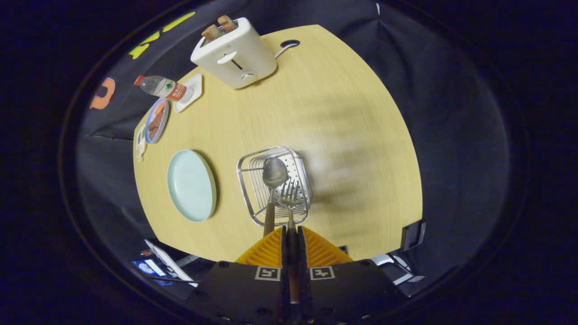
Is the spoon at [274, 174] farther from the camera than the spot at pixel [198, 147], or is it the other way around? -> The spot at pixel [198, 147]
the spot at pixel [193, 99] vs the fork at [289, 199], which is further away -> The spot at pixel [193, 99]
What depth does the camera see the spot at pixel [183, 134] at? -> 331 mm
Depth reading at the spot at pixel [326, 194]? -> 249 mm
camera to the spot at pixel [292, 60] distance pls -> 265 mm
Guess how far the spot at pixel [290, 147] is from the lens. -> 268 mm
